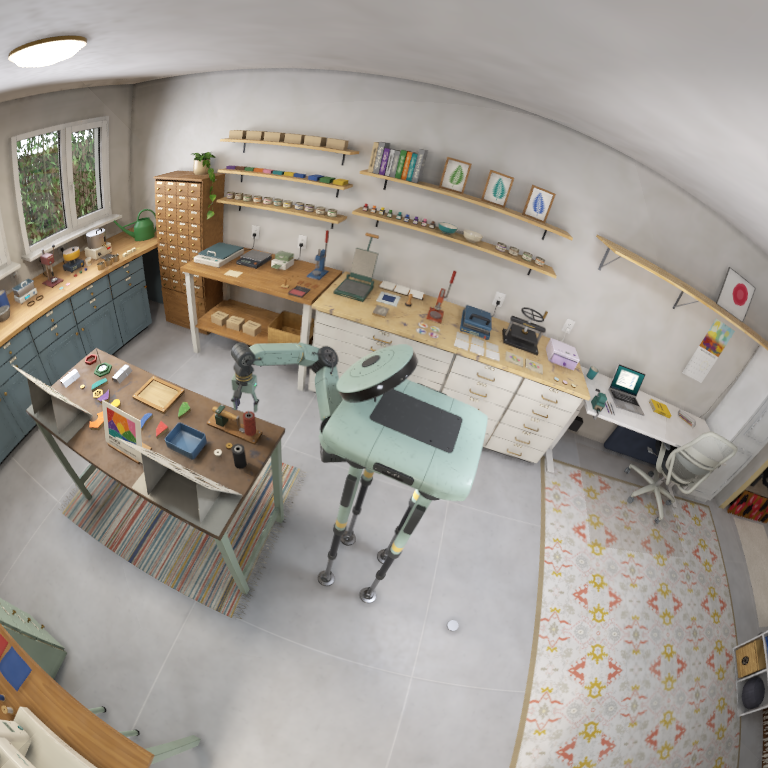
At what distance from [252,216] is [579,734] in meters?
4.439

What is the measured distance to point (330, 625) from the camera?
1.613 meters

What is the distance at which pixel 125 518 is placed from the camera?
172.6 cm

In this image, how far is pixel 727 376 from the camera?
92.15 inches

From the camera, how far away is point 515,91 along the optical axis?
1.331m

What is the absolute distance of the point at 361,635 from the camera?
5.254ft

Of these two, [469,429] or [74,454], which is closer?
[469,429]

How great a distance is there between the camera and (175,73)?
181.6 centimetres

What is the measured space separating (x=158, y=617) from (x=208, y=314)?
2.499 m

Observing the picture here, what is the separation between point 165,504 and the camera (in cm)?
111.3

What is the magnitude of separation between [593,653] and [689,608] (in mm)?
1225

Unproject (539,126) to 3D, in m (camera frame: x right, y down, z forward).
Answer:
(1.030, -1.706, 1.806)

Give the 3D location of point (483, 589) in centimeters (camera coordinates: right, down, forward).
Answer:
(61.4, 126.9, 192.0)

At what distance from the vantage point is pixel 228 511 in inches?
46.04

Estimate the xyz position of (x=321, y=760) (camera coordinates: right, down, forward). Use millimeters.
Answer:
(-298, 1794, 1022)

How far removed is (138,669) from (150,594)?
0.452m

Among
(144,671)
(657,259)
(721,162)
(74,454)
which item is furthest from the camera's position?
(657,259)

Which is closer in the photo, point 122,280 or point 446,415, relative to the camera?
point 446,415

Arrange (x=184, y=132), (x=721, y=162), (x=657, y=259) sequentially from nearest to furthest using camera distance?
(x=721, y=162), (x=657, y=259), (x=184, y=132)

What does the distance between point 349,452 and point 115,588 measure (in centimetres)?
175.9

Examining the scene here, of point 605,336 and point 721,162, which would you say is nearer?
point 721,162

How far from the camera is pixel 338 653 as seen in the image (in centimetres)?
150.0

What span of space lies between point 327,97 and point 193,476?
2.553 meters
